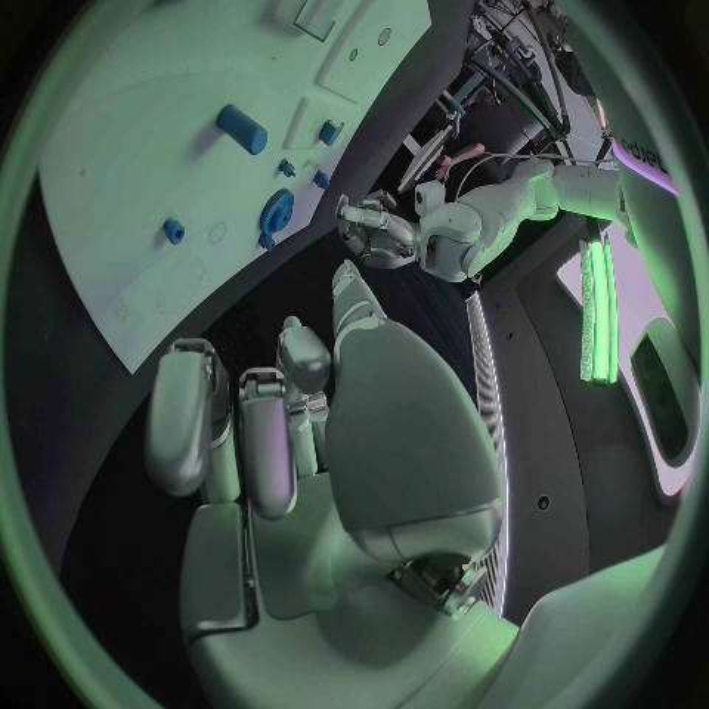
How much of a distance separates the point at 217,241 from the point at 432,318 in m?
1.860

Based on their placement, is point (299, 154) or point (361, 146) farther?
point (361, 146)

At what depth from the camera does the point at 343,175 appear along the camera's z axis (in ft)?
1.210

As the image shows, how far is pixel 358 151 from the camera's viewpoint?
1.086 feet

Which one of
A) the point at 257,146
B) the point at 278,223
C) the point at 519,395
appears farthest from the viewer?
the point at 519,395

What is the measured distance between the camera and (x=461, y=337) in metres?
2.085

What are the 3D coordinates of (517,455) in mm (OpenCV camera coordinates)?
(1216, 586, 1063)

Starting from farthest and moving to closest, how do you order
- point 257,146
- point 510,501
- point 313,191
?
point 510,501
point 313,191
point 257,146

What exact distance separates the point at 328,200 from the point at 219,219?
1.065ft

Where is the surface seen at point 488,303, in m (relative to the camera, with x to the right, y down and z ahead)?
(1.854, -0.547, 2.251)

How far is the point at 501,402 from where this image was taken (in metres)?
1.415

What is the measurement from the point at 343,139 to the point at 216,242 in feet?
0.775

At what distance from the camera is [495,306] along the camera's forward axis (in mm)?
2090

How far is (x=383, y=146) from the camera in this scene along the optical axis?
415mm

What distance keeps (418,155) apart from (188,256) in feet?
5.473

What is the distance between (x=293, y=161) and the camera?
202 millimetres

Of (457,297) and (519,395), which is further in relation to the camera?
(457,297)

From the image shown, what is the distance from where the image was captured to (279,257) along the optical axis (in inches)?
16.26

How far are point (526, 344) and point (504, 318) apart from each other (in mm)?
504

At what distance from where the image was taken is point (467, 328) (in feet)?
7.593

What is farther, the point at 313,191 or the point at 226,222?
the point at 313,191

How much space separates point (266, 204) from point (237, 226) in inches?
1.90

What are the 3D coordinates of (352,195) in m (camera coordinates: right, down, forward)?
(0.009, -0.388, 0.534)
